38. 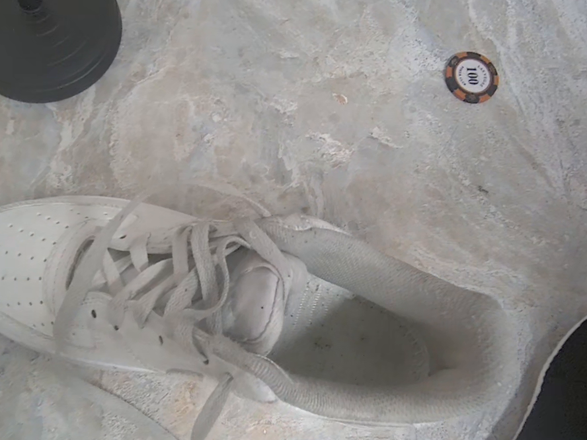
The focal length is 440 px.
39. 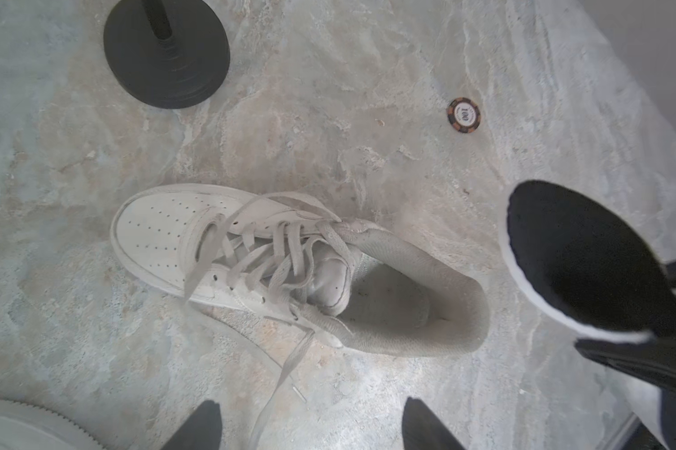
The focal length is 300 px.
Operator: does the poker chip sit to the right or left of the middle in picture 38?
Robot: Right.
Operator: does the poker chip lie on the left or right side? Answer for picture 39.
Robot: Right.
